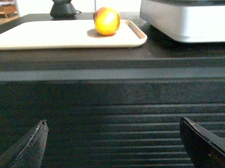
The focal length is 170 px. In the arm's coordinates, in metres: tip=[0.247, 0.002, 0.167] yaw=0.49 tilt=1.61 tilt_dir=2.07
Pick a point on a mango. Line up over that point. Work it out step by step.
Mango: pixel (106, 21)
Going straight down, the gripper lands at: (110, 157)
Offset right in the picture ≈ 0.010 m (measured parallel to the ground, though from here the point appears left of the landing spot)
Offset up in the picture ≈ 0.293 m
Picture right, in the arm's axes = (cos(yaw), sin(yaw)) = (cos(0.49), sin(0.49)) = (0.882, 0.471)
Picture up, in the arm's axes = (-sin(yaw), cos(yaw)) = (-0.471, 0.882)
Move = offset right × picture right + offset up × picture up = 0.010 × (0.882, 0.471) + 0.293 × (-0.471, 0.882) = (-0.129, 0.263) m
New position = tip + move = (0.247, 0.002) + (-0.129, 0.263) = (0.118, 0.265) m
Distance to move = √((-0.129)² + 0.263²) = 0.293 m
Lined up before moving (within 0.02 m)? 0.293 ≥ 0.02, so no
